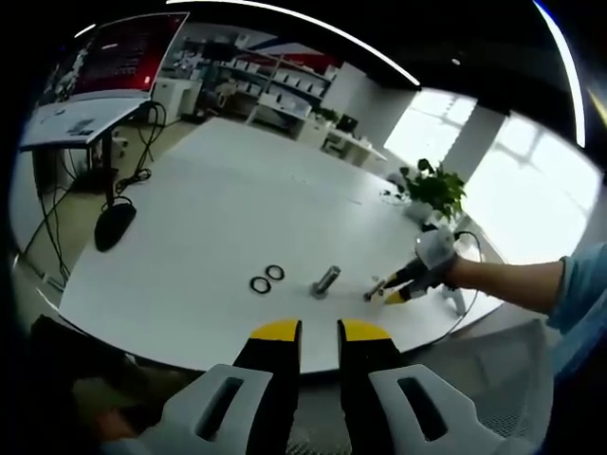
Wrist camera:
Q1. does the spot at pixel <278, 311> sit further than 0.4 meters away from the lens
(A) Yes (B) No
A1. (B) No

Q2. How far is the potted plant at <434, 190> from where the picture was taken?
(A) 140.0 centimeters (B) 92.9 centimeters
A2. (B) 92.9 centimeters

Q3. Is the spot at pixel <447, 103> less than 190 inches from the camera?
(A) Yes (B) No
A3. (A) Yes

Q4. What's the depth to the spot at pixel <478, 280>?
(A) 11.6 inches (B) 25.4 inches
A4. (A) 11.6 inches

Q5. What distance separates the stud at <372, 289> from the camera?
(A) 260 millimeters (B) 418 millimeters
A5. (B) 418 millimeters

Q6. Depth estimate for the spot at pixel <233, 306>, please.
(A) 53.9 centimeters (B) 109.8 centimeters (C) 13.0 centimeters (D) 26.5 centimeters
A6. (D) 26.5 centimeters

